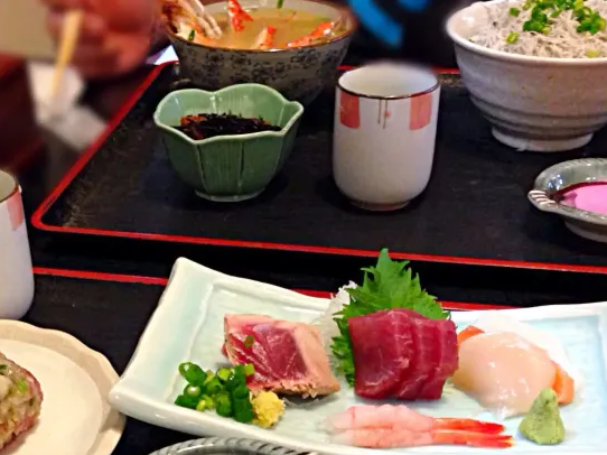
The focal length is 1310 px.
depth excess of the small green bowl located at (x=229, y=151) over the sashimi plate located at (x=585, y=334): 0.11 m
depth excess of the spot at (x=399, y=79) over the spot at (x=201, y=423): 0.18 m
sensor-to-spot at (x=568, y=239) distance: 0.76 m
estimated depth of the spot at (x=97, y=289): 0.74 m
